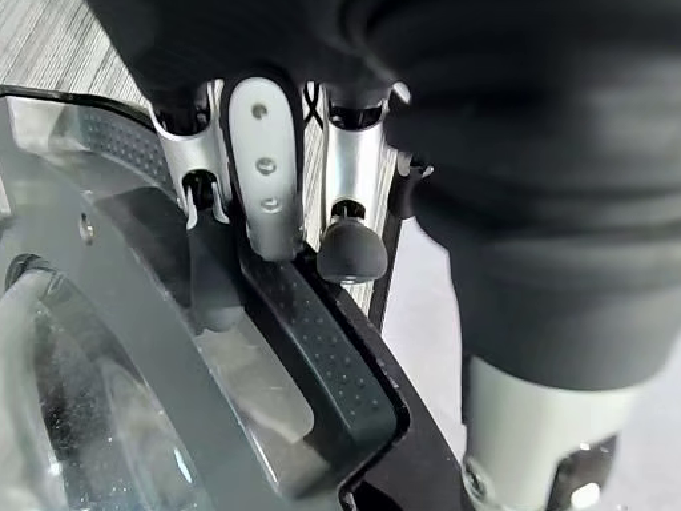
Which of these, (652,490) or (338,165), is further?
(652,490)

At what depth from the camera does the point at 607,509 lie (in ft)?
1.93

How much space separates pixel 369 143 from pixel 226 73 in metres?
0.06

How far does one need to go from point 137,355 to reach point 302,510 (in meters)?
0.08

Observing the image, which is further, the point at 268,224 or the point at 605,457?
the point at 268,224

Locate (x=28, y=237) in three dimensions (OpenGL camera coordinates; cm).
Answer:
(-16.9, 0.9, -22.7)

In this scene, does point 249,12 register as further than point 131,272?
No

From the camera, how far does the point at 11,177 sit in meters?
0.23

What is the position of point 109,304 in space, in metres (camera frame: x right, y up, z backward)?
(-0.086, -0.018, -0.154)

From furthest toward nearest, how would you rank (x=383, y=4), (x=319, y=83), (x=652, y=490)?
(x=652, y=490) > (x=319, y=83) > (x=383, y=4)

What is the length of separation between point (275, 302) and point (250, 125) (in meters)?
0.06

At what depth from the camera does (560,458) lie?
6.2 centimetres

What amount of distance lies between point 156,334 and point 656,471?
73.4 cm

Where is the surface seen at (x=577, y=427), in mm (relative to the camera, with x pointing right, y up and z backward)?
(35, -25, -59)

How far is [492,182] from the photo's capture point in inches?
2.05

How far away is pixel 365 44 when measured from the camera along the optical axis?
0.212 feet

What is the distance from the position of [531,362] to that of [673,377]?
2.456 feet

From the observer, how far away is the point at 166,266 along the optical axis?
0.455ft

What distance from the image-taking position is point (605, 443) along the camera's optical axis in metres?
0.06

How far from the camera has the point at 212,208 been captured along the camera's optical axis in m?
0.12

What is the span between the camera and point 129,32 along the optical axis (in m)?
0.08

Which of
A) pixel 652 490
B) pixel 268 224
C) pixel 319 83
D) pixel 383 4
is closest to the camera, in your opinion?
pixel 383 4

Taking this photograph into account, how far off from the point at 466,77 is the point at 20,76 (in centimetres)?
71.0
